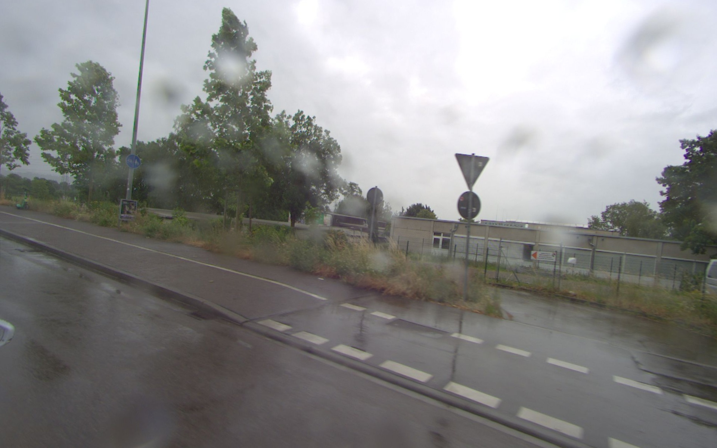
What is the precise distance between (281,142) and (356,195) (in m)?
32.1

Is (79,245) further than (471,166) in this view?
Yes

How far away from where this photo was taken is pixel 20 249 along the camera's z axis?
933 cm

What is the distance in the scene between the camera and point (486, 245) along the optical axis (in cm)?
3859

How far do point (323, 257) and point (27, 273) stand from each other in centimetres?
610

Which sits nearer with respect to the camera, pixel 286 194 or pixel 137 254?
pixel 137 254

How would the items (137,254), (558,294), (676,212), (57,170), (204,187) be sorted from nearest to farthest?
(137,254) → (558,294) → (57,170) → (676,212) → (204,187)

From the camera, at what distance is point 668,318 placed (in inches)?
415

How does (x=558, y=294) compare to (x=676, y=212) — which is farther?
(x=676, y=212)

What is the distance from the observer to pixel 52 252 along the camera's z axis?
940cm

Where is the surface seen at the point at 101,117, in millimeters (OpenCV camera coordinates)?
(-14202, -6154, 20209)

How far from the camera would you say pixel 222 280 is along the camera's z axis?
24.9 ft

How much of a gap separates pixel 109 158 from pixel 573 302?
78.9 feet

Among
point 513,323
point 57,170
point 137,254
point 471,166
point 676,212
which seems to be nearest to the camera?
point 513,323

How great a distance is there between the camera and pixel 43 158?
1956 centimetres

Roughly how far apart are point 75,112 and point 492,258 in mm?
35614

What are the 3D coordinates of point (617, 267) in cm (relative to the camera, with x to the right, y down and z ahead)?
(2333, 289, 3335)

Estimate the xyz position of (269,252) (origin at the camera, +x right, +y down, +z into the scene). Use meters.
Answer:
(-2.61, 0.51, 10.65)

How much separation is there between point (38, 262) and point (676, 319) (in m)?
15.9

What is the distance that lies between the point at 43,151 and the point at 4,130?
11.2 m

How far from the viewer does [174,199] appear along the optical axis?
58.5 meters

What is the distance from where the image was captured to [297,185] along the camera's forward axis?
49569mm

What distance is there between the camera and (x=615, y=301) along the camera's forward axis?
12.4 metres
